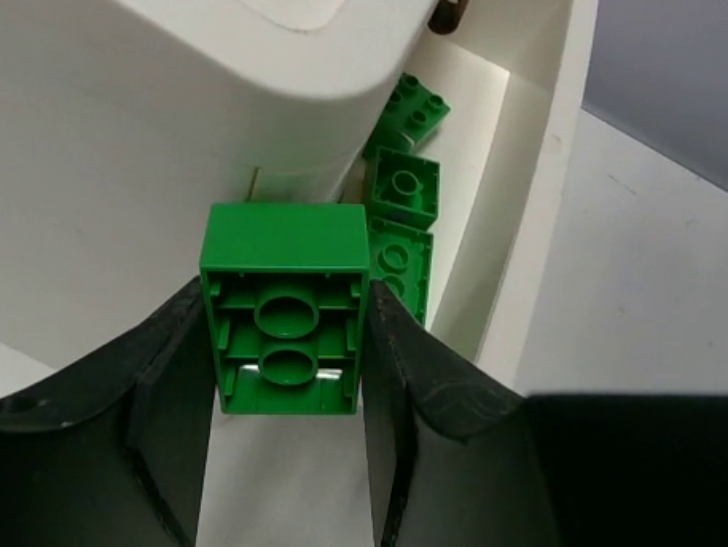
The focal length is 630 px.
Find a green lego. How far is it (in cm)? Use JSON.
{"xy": [284, 265], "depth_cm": 11.5}
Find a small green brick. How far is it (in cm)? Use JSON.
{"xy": [400, 247], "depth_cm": 28.5}
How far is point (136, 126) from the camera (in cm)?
12.8
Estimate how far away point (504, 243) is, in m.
0.245
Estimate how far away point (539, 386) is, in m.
0.369
